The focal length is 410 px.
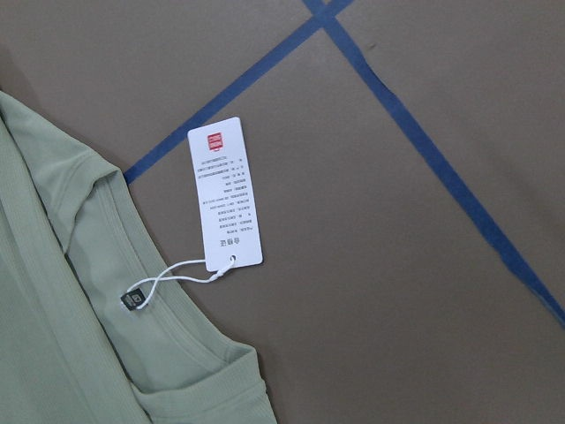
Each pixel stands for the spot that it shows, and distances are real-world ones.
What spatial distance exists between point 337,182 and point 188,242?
11.0 centimetres

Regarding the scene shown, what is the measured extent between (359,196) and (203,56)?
0.490 ft

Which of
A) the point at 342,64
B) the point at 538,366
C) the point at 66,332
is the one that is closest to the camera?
the point at 538,366

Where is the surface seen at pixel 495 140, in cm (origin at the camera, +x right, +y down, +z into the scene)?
(12.1, -4.0, 23.2)

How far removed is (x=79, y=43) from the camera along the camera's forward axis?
320 mm

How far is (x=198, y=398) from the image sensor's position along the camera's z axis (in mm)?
269

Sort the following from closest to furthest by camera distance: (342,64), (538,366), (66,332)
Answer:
(538,366) < (342,64) < (66,332)

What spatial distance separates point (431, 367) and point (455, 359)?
0.014 m

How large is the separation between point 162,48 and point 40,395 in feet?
0.903

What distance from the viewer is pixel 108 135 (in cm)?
30.6

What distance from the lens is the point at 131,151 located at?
300 mm

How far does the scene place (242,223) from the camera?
0.887ft

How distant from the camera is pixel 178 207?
285 mm

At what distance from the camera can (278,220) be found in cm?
26.5

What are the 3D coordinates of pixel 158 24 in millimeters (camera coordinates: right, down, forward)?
(-93, -138, 303)

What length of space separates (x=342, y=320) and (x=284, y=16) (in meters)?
0.202

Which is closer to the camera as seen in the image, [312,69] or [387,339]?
[387,339]

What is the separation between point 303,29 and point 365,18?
0.132ft

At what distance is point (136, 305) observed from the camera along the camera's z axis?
11.26 inches

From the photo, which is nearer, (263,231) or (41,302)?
(263,231)

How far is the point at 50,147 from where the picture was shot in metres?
0.320

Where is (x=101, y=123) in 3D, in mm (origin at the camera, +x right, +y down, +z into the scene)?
(-137, -66, 309)
